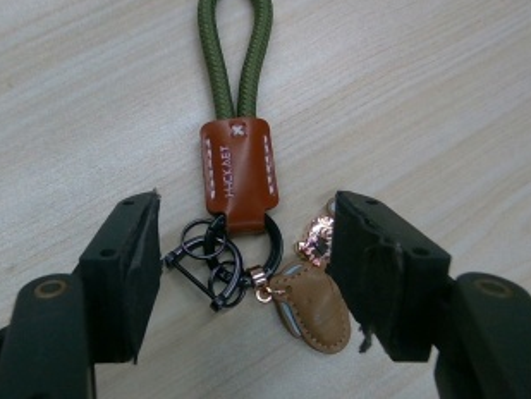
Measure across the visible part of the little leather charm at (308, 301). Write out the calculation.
Real size ≈ 3.4 cm
Edges: (291, 266), (334, 353)
Size in pixels = √((334 − 291)² + (353 − 266)²) = 97 px
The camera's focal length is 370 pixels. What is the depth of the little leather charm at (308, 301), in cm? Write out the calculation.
Distance = focal length × real size ÷ size in pixels = 370 × 3.4 ÷ 97 = 13.0 cm
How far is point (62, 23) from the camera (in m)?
0.142
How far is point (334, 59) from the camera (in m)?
0.152
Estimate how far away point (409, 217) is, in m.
0.145
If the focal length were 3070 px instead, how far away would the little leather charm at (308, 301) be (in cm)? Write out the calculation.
Distance = focal length × real size ÷ size in pixels = 3070 × 3.4 ÷ 97 = 107.6 cm
